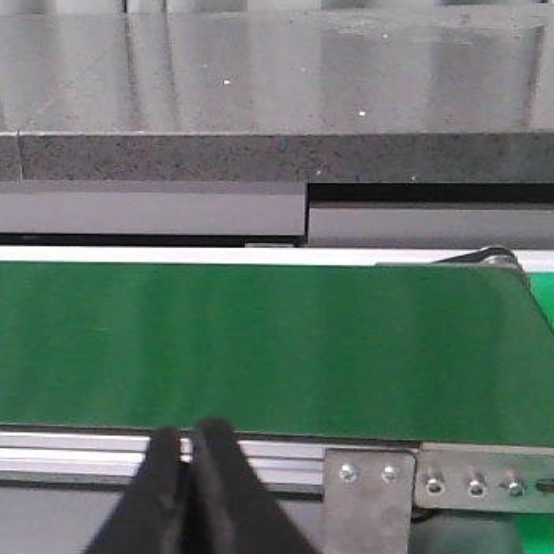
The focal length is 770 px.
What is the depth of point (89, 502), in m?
0.371
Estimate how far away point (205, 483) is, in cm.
9.4
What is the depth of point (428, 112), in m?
0.589
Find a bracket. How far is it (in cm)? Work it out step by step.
Pixel: (366, 482)
Edge pixels: (324, 518), (409, 518)
Span in pixels = 409 - 324 = 85 px
Real span ≈ 3.2 cm
Distance from the camera = focal length × real span / span in pixels = 770 × 3.2 / 85 = 29.0 cm
